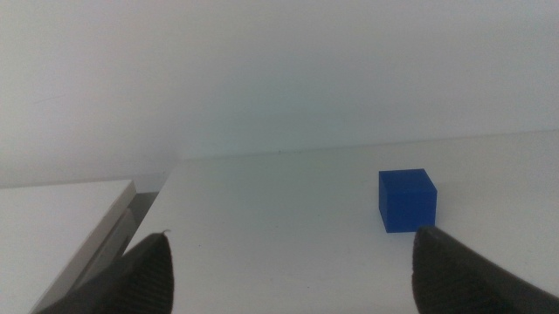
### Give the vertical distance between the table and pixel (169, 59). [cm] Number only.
16.4

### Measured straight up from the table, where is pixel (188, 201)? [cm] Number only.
0.0

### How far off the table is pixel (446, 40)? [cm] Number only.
15.3

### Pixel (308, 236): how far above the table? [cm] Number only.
0.0

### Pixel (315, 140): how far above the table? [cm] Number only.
1.6

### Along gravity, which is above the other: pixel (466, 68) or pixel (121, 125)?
pixel (466, 68)

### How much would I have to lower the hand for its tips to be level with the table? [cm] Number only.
18.4

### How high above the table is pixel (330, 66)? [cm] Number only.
13.3

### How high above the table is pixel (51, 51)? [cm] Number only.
19.4

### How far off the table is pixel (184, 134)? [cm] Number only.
4.6

